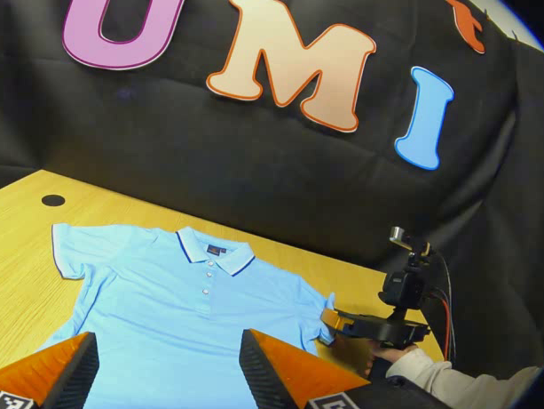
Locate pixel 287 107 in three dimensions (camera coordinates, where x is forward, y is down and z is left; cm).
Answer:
(56.9, -22.8, -4.4)

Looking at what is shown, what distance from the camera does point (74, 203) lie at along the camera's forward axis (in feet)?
1.643

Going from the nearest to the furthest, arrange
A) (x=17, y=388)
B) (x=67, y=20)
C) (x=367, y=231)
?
1. (x=17, y=388)
2. (x=67, y=20)
3. (x=367, y=231)

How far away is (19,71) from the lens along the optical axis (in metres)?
0.412

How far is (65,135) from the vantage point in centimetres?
52.2

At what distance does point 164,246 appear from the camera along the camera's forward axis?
0.498m

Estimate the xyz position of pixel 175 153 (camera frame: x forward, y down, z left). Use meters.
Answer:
(0.582, -0.129, 0.205)

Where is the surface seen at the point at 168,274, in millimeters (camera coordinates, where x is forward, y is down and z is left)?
(436, 133, 169)

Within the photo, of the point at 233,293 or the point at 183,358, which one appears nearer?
the point at 183,358

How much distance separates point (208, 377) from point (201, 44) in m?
0.652

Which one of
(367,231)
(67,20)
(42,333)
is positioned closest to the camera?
(42,333)

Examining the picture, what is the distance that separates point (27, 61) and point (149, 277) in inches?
25.59

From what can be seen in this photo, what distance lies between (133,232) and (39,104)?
0.441 meters

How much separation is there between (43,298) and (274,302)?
0.373m

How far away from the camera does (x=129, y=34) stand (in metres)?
0.448

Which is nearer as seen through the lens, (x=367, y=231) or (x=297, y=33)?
(x=297, y=33)

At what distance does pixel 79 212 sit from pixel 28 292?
0.857 ft

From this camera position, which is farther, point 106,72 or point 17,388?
point 106,72

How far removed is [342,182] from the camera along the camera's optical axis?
0.647 metres

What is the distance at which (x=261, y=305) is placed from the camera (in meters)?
0.453

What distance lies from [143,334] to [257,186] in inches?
16.74

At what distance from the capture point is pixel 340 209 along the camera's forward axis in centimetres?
67.4

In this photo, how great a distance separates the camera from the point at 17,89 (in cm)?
42.9
